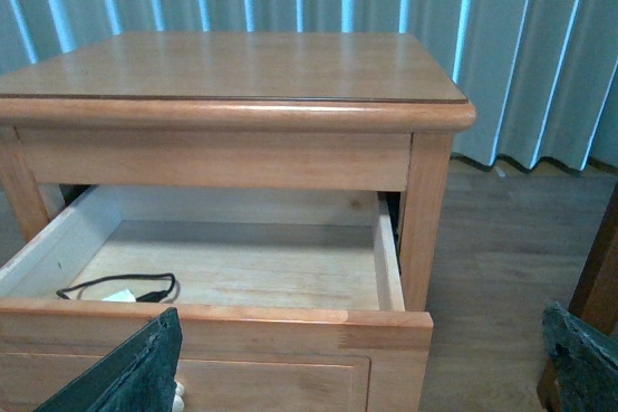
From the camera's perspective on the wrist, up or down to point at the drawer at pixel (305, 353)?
down
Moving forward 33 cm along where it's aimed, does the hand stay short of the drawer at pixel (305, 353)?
no
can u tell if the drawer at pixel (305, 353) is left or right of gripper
left
